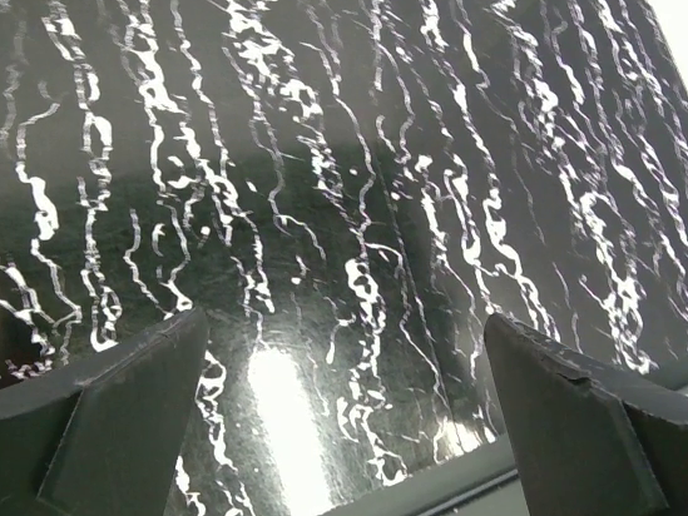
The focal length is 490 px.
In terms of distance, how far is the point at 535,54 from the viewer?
1.986ft

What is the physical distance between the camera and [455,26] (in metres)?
0.575

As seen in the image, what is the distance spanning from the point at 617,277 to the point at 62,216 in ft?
1.885

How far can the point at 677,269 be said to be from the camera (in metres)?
0.595

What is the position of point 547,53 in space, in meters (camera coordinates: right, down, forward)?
(0.257, -0.259, 0.612)

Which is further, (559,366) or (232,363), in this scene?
(232,363)

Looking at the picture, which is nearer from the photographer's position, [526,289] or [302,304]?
[302,304]

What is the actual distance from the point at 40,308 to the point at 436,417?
1.138 feet

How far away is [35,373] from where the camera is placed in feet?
1.193

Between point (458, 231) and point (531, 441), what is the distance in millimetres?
407

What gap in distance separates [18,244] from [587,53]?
0.680 meters

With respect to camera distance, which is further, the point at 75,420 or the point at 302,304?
the point at 302,304

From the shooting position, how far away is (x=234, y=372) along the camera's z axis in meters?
0.408

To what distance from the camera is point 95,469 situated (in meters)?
0.088

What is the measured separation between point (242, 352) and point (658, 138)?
0.605 meters

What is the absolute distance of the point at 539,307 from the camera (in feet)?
1.699

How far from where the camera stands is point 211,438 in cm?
39.0

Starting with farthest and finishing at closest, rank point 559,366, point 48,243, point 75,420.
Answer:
point 48,243 > point 559,366 > point 75,420

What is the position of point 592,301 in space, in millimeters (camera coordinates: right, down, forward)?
(280, 49, 543)

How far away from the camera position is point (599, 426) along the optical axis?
0.083m

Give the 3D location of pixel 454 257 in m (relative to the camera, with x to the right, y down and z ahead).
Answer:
(0.113, 0.000, 0.499)

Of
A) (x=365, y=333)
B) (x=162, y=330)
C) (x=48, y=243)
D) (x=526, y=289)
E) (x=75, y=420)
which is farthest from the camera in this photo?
(x=526, y=289)

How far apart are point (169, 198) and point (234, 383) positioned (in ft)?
0.552
